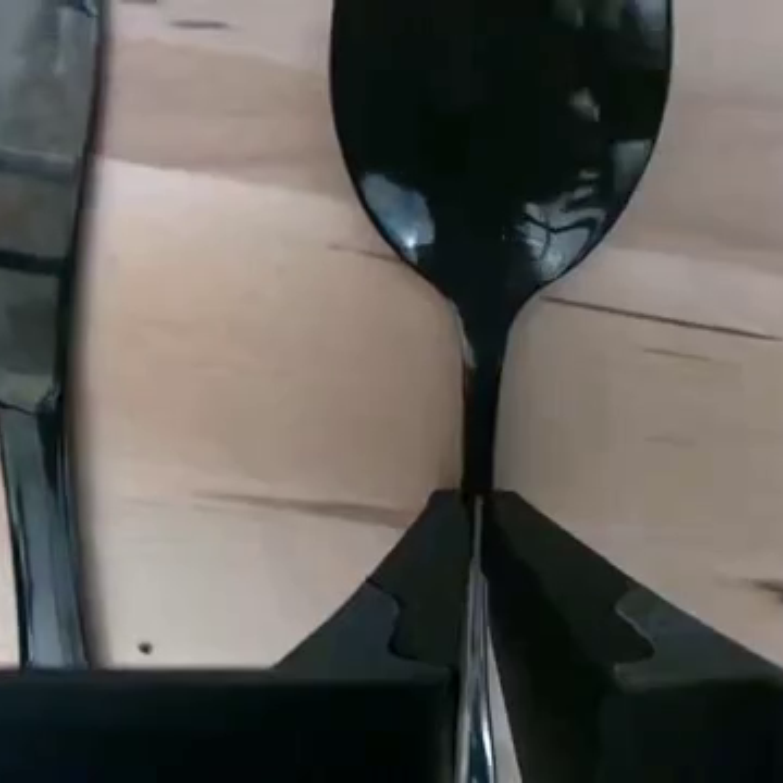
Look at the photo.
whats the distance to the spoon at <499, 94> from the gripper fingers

The gap is 6.0 centimeters.

